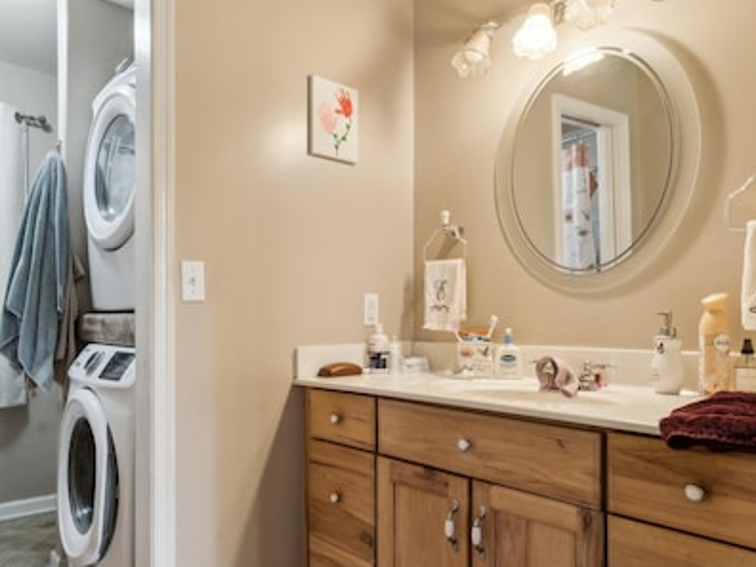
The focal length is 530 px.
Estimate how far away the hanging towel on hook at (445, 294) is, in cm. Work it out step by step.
Edge pixels: (445, 259), (445, 331)
True span ≈ 25.9 cm
Span in the image = 331 − 259 = 72 px
Depth = focal length × true span / span in the image = 530 × 25.9 / 72 = 190.7 cm
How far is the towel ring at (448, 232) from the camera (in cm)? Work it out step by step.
Edge pixels: (445, 209), (445, 259)
True span ≈ 18.3 cm
Span in the image = 259 − 209 = 50 px
Depth = focal length × true span / span in the image = 530 × 18.3 / 50 = 194.0 cm
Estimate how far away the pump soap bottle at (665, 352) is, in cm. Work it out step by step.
Edge pixels: (663, 310), (668, 395)
True span ≈ 21.0 cm
Span in the image = √((668 − 663)² + (395 − 310)²) = 85 px
Depth = focal length × true span / span in the image = 530 × 21.0 / 85 = 130.9 cm
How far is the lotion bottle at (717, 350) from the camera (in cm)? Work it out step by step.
Edge pixels: (714, 293), (717, 392)
True span ≈ 23.3 cm
Span in the image = √((717 − 714)² + (392 − 293)²) = 99 px
Depth = focal length × true span / span in the image = 530 × 23.3 / 99 = 124.7 cm
